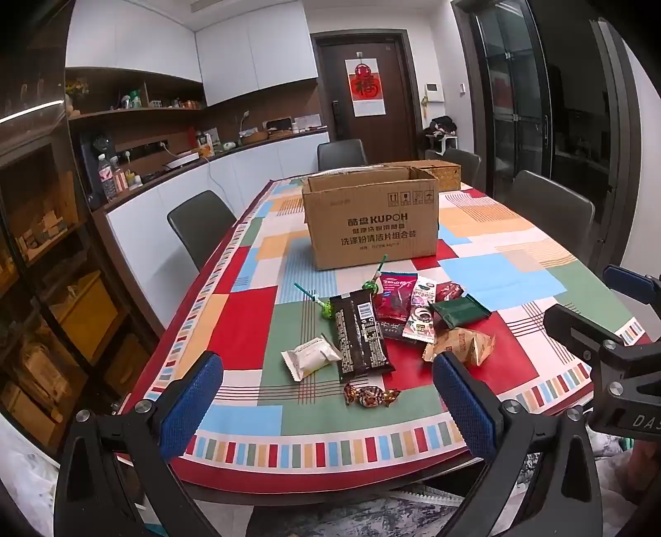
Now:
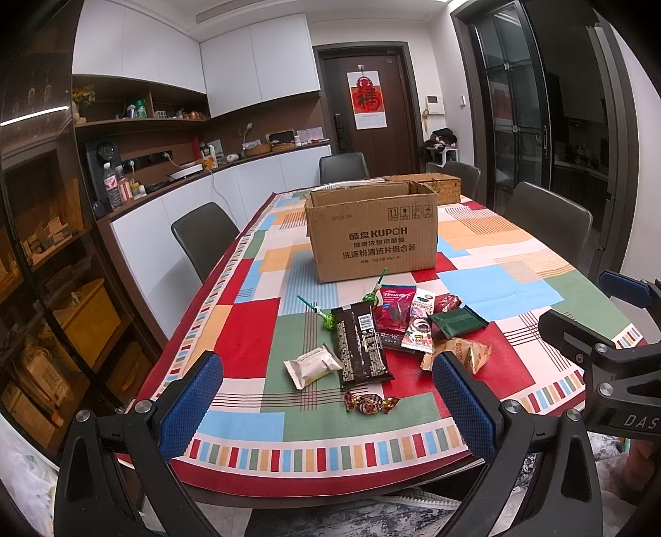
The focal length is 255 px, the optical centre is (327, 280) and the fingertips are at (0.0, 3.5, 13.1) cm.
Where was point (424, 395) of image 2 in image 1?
[426, 387]
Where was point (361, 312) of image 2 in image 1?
[361, 300]
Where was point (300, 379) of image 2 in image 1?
[298, 370]
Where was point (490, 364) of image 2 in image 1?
[493, 356]
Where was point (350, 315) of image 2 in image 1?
[350, 304]
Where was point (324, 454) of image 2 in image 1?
[324, 449]
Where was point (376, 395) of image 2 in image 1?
[377, 387]
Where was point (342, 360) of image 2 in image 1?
[341, 351]
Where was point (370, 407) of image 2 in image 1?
[371, 399]
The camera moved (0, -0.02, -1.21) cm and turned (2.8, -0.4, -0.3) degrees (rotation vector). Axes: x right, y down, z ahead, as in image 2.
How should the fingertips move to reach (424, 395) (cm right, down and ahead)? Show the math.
Same point in image 1: (426, 387)
Lens distortion: too large to triangulate
Depth by eye ≈ 25.2 cm
Right of the camera ≈ 11.0 cm
Down from the camera ≈ 12.9 cm
From the fingertips = (right, down, depth) - fingertips = (11.0, 12.9, 25.2) - (0.0, 3.5, 13.1) = (11.0, 9.4, 12.1) cm
If I closed now, would that point be between the fingertips? no
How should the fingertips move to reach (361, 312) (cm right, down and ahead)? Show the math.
Same point in image 1: (361, 300)
Lens distortion: small
With the camera's turn undone = (361, 300) rotated by (-2.8, 0.4, 0.3) degrees = (363, 313)
Shift in x = 363 - 361 = 2 px, too small to triangulate
Depth by eye ≈ 34.3 cm
Right of the camera = (x - centre x) * depth / focal length = (361 - 327) * 34.3 / 255 = 4.6 cm
Down from the camera = (y - centre y) * depth / focal length = (312 - 280) * 34.3 / 255 = 4.3 cm
From the fingertips = (right, down, depth) - fingertips = (4.6, 4.3, 34.3) - (0.0, 3.5, 13.1) = (4.6, 0.8, 21.2) cm
If I closed now, would that point be between the fingertips? no
